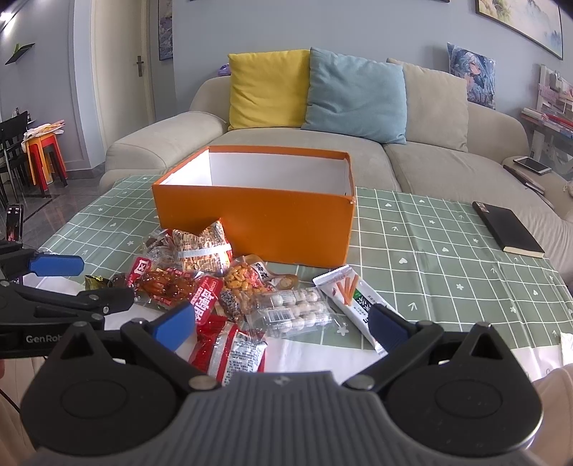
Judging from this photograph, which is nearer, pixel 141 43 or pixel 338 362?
pixel 338 362

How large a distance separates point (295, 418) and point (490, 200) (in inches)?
32.95

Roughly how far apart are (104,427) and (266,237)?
1.121 ft

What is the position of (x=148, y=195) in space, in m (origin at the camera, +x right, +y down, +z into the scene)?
(-0.336, -0.116, 0.605)

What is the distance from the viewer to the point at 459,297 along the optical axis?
1.079 feet

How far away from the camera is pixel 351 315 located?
308 mm

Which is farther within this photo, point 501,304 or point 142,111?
point 142,111

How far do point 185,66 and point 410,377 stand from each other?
183.3cm

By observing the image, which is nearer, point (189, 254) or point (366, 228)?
point (189, 254)

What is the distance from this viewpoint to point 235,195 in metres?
0.34

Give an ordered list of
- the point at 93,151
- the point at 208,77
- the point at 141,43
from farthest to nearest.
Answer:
the point at 141,43
the point at 93,151
the point at 208,77

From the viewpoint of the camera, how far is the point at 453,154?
0.88 meters

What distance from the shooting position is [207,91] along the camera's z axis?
124.9 centimetres

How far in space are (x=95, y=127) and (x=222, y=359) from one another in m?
2.48

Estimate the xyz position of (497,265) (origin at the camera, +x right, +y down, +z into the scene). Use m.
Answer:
(0.400, 0.044, 0.380)

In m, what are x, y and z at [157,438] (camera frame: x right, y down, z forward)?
(-0.023, 0.036, 0.035)

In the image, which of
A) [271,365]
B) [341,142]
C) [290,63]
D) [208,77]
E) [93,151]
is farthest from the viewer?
[93,151]

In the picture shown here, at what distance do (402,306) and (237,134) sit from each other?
0.96 m

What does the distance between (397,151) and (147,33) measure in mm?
2898

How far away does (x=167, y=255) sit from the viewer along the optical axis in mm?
342

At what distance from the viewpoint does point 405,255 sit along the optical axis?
0.41 meters

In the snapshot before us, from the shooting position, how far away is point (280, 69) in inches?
40.58

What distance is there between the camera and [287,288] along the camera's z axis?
1.118 feet
